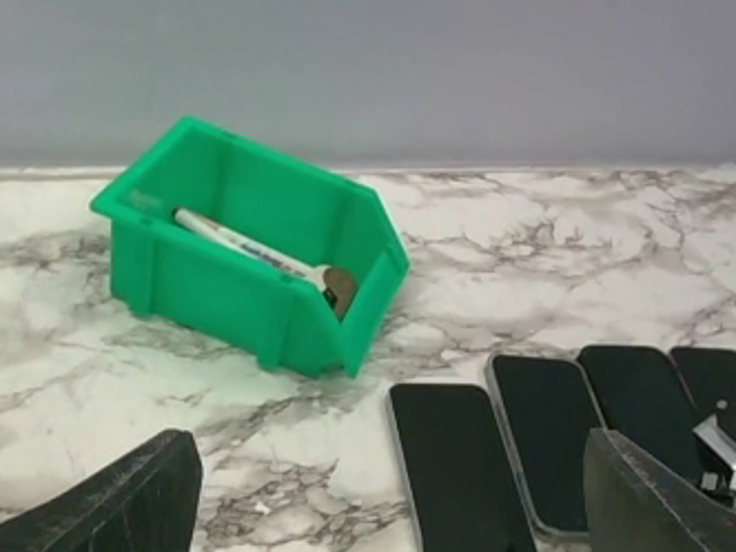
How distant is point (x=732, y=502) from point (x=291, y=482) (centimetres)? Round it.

The distance is about 25 centimetres.

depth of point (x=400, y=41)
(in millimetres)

I'd estimate 701 millimetres.

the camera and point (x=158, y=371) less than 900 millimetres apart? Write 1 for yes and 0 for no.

1

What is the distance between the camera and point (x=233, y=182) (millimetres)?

The depth is 622 millimetres.

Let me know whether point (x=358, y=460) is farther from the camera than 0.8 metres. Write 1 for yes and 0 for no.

0

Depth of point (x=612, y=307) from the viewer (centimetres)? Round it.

Roughly 70 centimetres.

